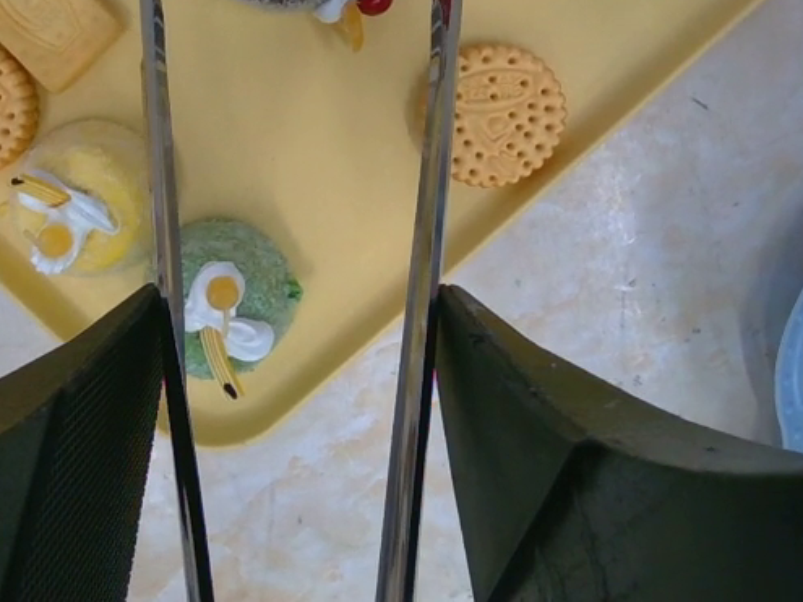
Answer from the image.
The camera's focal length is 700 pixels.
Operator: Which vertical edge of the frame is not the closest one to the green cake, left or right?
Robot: Right
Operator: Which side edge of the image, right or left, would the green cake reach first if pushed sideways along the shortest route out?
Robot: Left
